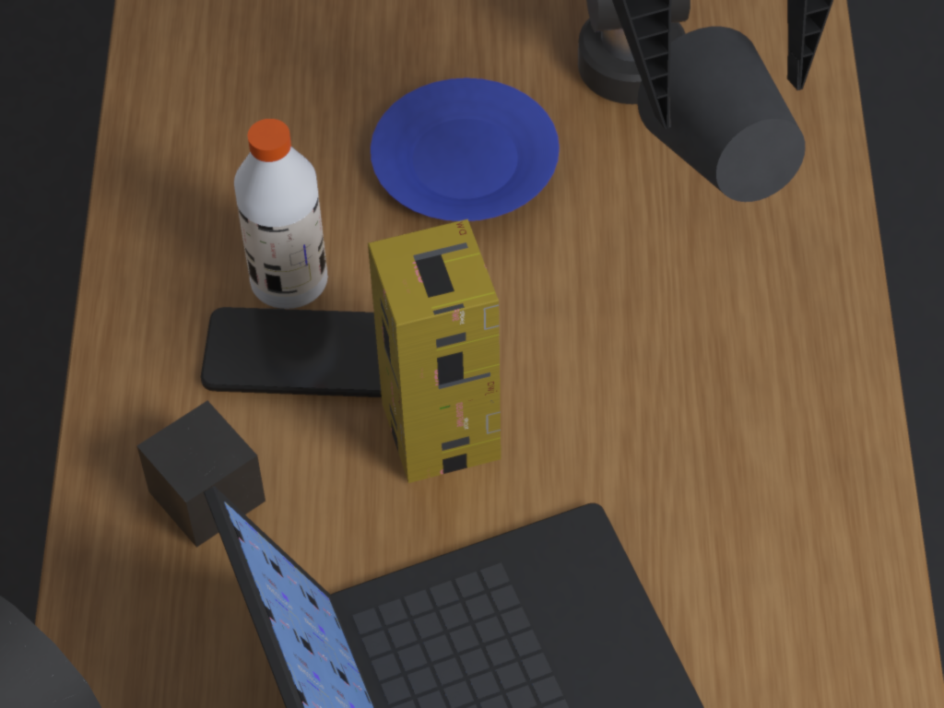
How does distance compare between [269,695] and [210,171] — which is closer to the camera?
[269,695]

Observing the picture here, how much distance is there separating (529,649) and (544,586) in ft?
0.166

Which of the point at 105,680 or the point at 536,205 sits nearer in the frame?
the point at 105,680

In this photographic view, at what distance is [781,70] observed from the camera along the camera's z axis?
1814 millimetres

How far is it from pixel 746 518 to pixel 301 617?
0.350 m

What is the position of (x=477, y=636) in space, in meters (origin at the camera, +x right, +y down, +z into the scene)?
(0.003, 0.194, 1.498)

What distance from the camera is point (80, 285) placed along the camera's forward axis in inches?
66.78

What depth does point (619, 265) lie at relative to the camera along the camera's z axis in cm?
169.8

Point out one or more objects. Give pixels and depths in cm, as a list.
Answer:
- plate (465, 149): 176.4 cm
- cube (199, 466): 152.4 cm

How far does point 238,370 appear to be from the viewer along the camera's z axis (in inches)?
64.42

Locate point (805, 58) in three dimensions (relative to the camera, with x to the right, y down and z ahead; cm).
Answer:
(21.8, -19.3, 142.8)

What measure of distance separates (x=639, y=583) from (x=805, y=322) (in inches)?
10.63

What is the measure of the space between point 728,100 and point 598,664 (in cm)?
39.0

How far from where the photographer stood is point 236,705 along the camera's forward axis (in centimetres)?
148.4

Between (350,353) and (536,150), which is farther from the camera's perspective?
(536,150)

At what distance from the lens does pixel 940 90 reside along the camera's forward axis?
276.9 centimetres

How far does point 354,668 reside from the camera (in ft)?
4.809

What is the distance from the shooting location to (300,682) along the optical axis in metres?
1.303
